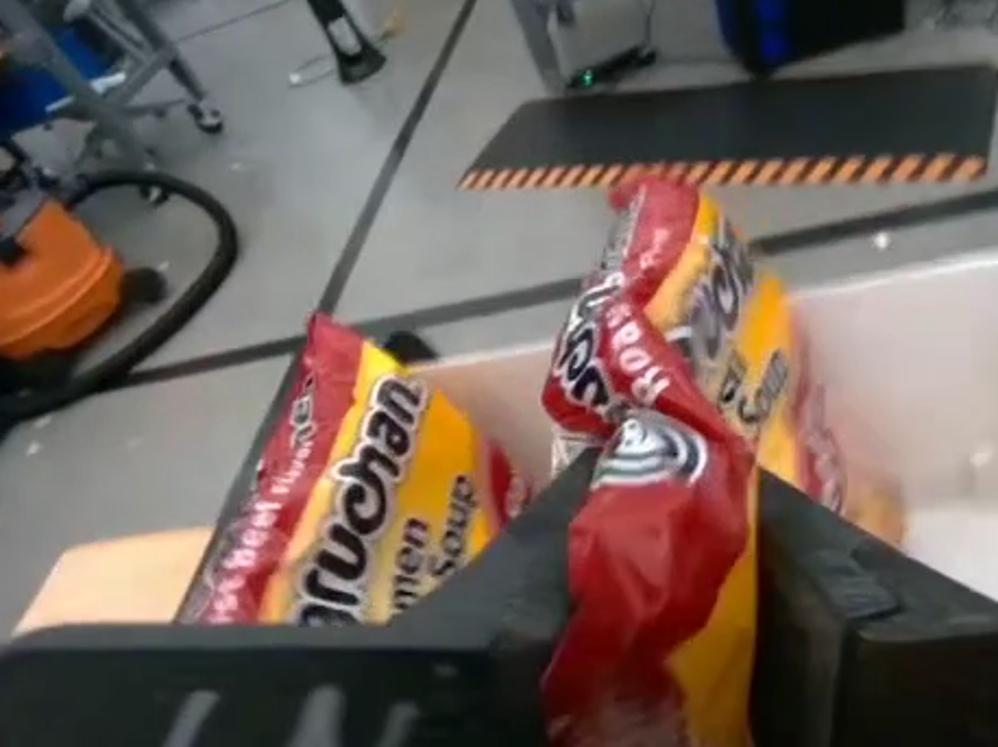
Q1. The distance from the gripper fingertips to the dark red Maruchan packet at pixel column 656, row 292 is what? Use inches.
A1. About 1.2 inches straight-line.

